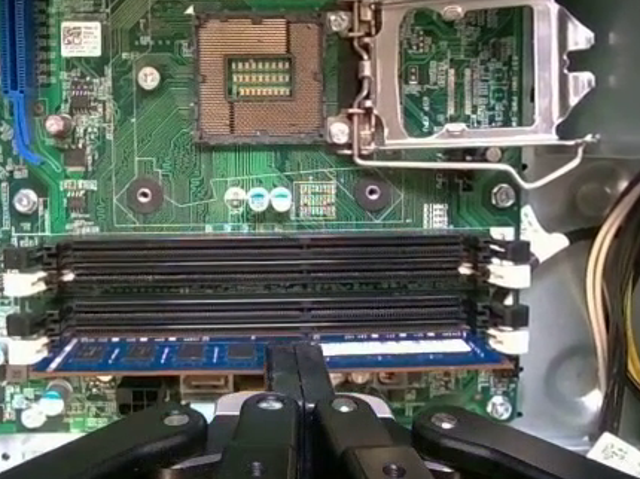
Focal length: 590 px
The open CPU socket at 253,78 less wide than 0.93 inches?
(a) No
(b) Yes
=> (a)
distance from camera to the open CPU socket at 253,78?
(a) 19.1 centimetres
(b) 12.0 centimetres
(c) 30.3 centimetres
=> (a)
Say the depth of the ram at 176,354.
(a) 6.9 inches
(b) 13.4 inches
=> (a)
